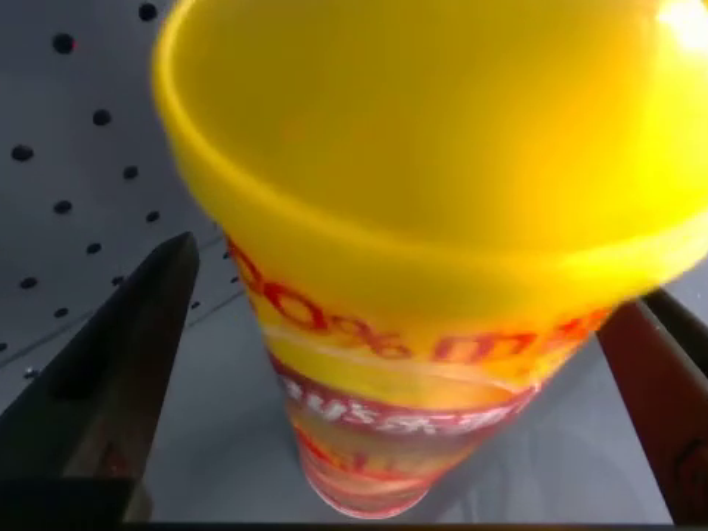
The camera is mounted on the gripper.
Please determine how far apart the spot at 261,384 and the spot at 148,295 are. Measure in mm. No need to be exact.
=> Approx. 161 millimeters
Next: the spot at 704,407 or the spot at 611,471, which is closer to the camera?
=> The spot at 704,407
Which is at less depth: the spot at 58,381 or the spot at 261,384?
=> The spot at 58,381
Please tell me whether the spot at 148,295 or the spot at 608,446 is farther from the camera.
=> The spot at 608,446
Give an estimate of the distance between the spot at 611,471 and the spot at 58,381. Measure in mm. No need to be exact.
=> Approx. 233 millimeters
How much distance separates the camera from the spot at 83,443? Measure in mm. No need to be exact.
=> Approx. 67 millimeters
